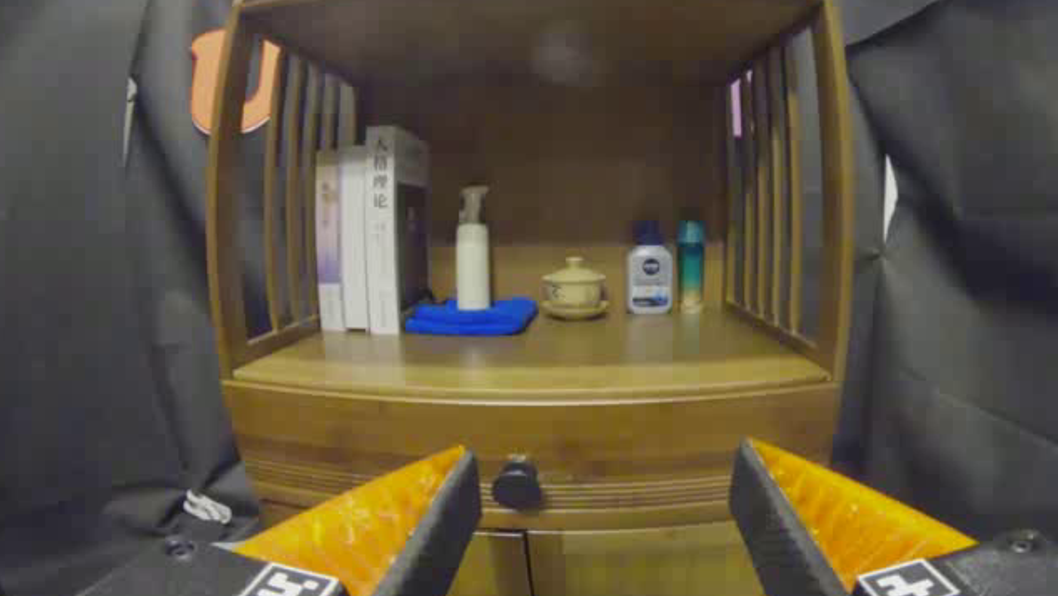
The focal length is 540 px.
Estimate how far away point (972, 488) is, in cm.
62.3
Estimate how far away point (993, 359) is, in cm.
66.8
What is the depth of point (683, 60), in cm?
62.6
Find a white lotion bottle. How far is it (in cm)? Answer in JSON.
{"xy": [469, 247], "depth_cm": 69.8}
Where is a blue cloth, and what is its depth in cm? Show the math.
Location: (439, 319)
Edges: (411, 316), (533, 316)
Apparent span = 533 − 411 = 122 px
True span ≈ 14.7 cm
Distance = focal length × true span / apparent span = 540 × 14.7 / 122 = 65.1 cm
